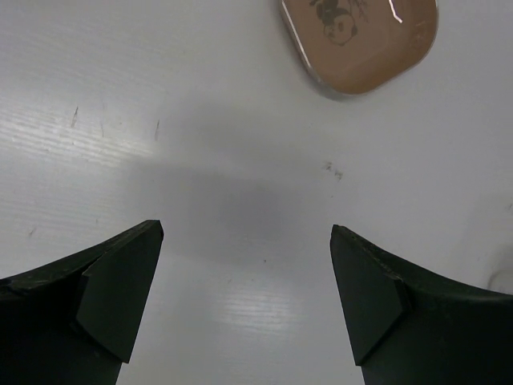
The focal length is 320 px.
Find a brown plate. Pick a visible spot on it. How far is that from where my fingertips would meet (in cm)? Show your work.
Where the fingertips would meet: pixel (243, 230), depth: about 14.9 cm
Brown plate: pixel (361, 40), depth: about 30.8 cm
Ahead = object depth - fingertip depth = 30.8 - 14.9 = 15.9 cm
Right of the fingertips: about 10.9 cm
Down from the fingertips: about -16.9 cm
Straight-line distance = sqrt(ahead^2 + right^2 + down^2) = sqrt(15.9^2 + 10.9^2 + (-16.9)^2) = 25.6 cm
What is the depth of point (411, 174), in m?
0.350
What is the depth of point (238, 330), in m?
0.320
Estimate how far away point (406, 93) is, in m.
0.334
